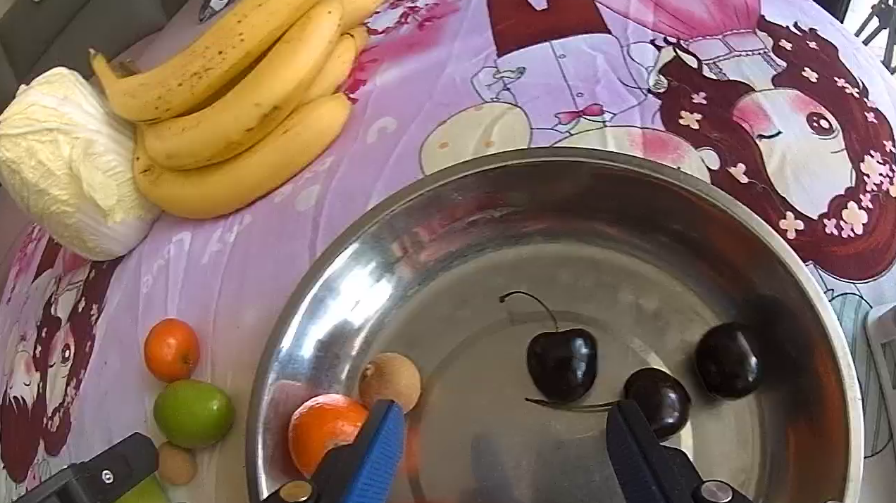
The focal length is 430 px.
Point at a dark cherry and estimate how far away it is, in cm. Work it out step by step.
Pixel: (561, 361)
Edge pixels: (526, 352), (584, 328)
Apparent size = sqrt((584 - 526)**2 + (352 - 328)**2) = 63 px
Real size ~ 2.3 cm
Depth = focal length * real size / apparent size = 430 * 2.3 / 63 = 15.7 cm
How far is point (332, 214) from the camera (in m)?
0.21
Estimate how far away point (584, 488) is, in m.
0.15
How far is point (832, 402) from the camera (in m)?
0.12
